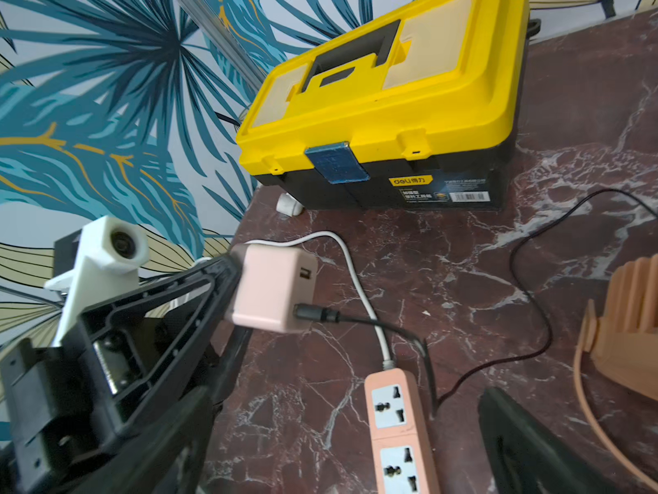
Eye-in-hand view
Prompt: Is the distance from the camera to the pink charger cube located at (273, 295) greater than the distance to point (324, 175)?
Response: no

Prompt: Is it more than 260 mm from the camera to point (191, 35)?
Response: yes

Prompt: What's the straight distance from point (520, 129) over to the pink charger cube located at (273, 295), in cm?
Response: ~39.3 cm

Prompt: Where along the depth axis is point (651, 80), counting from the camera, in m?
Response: ~0.286 m

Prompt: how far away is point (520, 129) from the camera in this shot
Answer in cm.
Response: ~35.3 cm

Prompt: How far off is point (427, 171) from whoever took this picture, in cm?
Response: ~30.0 cm

